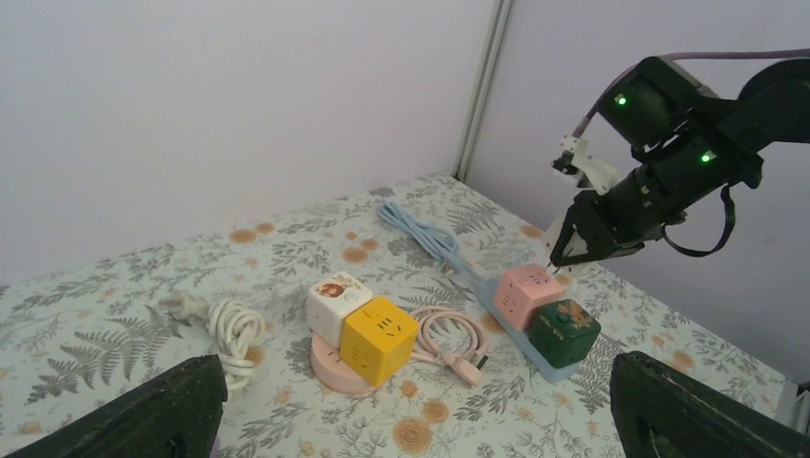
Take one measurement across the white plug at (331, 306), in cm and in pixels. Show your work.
Physical span: about 7.5 cm
Opposite edges: (314, 332), (352, 277)
Apparent span = sqrt((352 - 314)^2 + (332 - 277)^2) = 67 px
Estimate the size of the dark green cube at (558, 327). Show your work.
Physical span: about 7.7 cm
Opposite edges: (539, 308), (586, 354)
Apparent span = sqrt((586 - 539)^2 + (354 - 308)^2) = 66 px
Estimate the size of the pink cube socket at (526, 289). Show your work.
Physical span: about 8.0 cm
Opposite edges: (501, 312), (546, 272)
Apparent span = sqrt((546 - 501)^2 + (312 - 272)^2) = 60 px
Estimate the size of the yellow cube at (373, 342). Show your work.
Physical span: about 8.0 cm
Opposite edges: (351, 366), (402, 311)
Apparent span = sqrt((402 - 351)^2 + (366 - 311)^2) = 75 px
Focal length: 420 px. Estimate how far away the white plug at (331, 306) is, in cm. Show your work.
Distance from the camera = focal length * physical span / apparent span = 420 * 7.5 / 67 = 47.0 cm
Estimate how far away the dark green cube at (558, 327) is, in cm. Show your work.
Distance from the camera = focal length * physical span / apparent span = 420 * 7.7 / 66 = 49.0 cm
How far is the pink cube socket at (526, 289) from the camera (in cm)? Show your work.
Distance from the camera = focal length * physical span / apparent span = 420 * 8.0 / 60 = 56.0 cm
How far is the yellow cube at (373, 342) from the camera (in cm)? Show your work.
Distance from the camera = focal length * physical span / apparent span = 420 * 8.0 / 75 = 44.8 cm
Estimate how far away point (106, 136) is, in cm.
48.7
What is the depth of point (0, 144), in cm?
42.9
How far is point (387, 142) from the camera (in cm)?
80.8
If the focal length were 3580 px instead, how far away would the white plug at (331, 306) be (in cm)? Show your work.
Distance from the camera = focal length * physical span / apparent span = 3580 * 7.5 / 67 = 400.7 cm
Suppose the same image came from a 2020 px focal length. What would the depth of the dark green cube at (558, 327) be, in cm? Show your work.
Distance from the camera = focal length * physical span / apparent span = 2020 * 7.7 / 66 = 235.7 cm
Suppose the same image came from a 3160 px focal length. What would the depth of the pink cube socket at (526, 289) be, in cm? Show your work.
Distance from the camera = focal length * physical span / apparent span = 3160 * 8.0 / 60 = 421.3 cm
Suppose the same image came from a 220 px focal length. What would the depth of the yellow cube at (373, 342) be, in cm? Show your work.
Distance from the camera = focal length * physical span / apparent span = 220 * 8.0 / 75 = 23.5 cm
